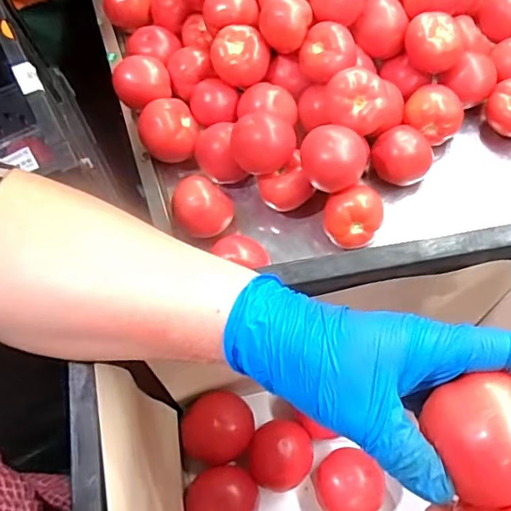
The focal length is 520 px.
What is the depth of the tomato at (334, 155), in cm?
59.8
